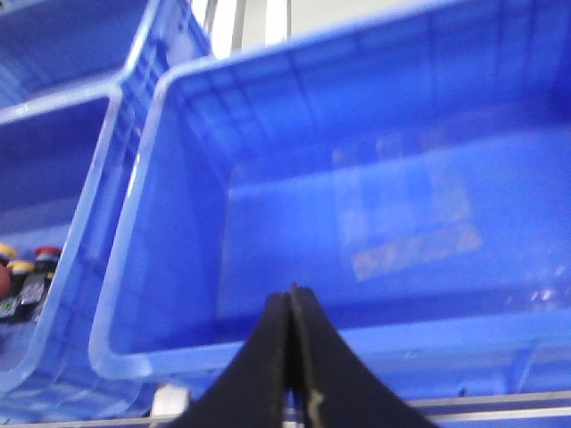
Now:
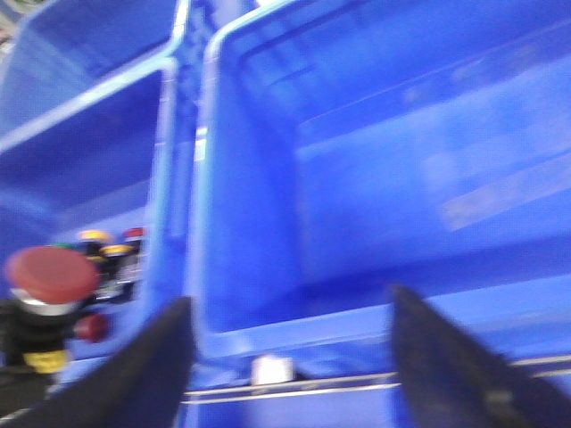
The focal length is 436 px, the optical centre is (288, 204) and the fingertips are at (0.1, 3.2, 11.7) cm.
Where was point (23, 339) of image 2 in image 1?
out of view
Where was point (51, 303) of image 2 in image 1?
out of view
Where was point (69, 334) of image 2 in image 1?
out of view
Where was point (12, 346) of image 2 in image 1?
out of view
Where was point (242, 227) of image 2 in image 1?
[162, 255]
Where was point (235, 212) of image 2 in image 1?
[157, 240]
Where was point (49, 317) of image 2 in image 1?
out of view
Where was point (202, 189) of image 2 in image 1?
[128, 214]
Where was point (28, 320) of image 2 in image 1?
out of view
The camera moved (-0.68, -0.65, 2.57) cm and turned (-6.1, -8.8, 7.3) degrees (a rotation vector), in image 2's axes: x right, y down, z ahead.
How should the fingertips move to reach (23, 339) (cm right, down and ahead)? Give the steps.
Same point in image 1: out of view, so can't triangulate
Depth by eye ≈ 22.1 cm
Right of the camera = (x - centre x) × depth / focal length = (23 - 288) × 22.1 / 436 = -13.4 cm
Down from the camera = (y - centre y) × depth / focal length = (339 - 204) × 22.1 / 436 = 6.8 cm
From the fingertips = (right, down, depth) - fingertips = (-13.4, 6.8, 22.1) - (0.1, 3.2, 11.7) = (-13.5, 3.6, 10.4) cm
Between the fingers? no
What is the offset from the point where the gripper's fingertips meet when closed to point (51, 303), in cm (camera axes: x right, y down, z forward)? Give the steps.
Same point in image 1: out of view, so can't triangulate
Depth by eye ≈ 20.6 cm
Right of the camera = (x - centre x) × depth / focal length = (51 - 288) × 20.6 / 436 = -11.2 cm
Down from the camera = (y - centre y) × depth / focal length = (303 - 204) × 20.6 / 436 = 4.7 cm
From the fingertips = (right, down, depth) - fingertips = (-11.2, 4.7, 20.6) - (0.1, 3.2, 11.7) = (-11.3, 1.5, 8.9) cm
Between the fingers? no
